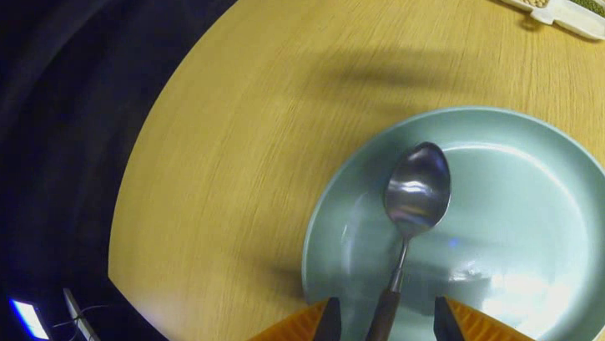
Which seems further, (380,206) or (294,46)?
(294,46)

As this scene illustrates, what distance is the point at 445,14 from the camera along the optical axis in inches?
8.41

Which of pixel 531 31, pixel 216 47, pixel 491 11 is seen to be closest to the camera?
pixel 531 31

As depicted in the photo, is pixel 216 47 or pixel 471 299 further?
pixel 216 47

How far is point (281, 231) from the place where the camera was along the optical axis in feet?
0.685

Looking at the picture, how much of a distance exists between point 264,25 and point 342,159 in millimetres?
261

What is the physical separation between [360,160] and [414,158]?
3.3cm

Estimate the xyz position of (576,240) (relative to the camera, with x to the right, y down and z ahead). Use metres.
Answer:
(0.168, 0.047, 0.101)

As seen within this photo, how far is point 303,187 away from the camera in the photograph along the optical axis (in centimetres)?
21.2

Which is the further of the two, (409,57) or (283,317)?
(409,57)

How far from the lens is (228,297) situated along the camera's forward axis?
0.709ft

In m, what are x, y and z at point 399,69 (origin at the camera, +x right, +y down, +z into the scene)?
(0.076, -0.101, 0.210)

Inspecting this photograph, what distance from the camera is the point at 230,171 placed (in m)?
0.251

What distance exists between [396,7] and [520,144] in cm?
22.2

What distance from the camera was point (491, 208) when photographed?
0.139 metres

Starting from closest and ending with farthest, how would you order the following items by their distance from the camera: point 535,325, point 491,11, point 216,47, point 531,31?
point 535,325 → point 531,31 → point 491,11 → point 216,47

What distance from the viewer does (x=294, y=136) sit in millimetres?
231

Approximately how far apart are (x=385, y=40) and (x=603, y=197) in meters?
0.239

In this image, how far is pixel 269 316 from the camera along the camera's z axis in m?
0.193

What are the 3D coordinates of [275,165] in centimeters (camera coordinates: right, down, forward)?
(-2.3, -0.5, 22.9)

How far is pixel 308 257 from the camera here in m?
0.160

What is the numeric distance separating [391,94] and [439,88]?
39mm

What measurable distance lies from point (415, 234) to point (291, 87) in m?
0.188
